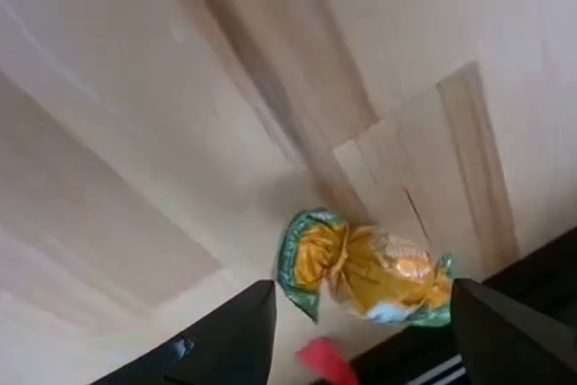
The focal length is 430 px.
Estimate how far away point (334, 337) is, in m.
0.163
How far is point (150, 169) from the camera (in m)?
0.099
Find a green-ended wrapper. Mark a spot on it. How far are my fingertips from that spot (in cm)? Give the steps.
Where the fingertips would meet: at (377, 302), depth: about 10.9 cm
Green-ended wrapper: at (362, 270), depth: about 11.4 cm
Ahead = object depth - fingertip depth = 11.4 - 10.9 = 0.5 cm
Right of the fingertips: about -0.3 cm
Down from the fingertips: about -0.8 cm
Distance = sqrt(ahead^2 + right^2 + down^2) = sqrt(0.5^2 + (-0.3)^2 + (-0.8)^2) = 1.0 cm
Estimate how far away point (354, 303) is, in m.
0.115
